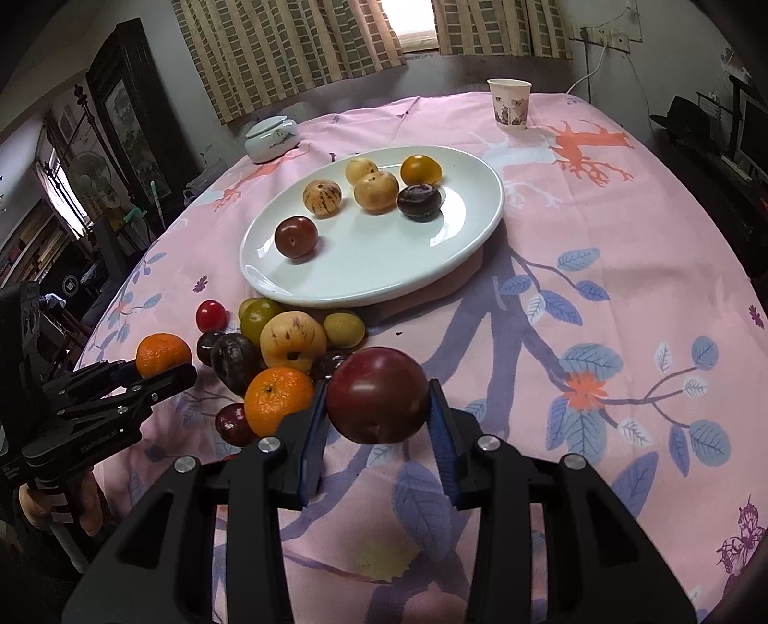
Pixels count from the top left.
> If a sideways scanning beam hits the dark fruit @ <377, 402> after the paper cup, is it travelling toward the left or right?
Left.
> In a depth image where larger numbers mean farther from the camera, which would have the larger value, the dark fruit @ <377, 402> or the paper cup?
The paper cup.
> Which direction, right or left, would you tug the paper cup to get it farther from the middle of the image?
Right.
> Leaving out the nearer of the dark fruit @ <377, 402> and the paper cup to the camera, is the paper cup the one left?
Yes.
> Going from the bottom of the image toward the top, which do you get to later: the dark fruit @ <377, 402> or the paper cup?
The paper cup.
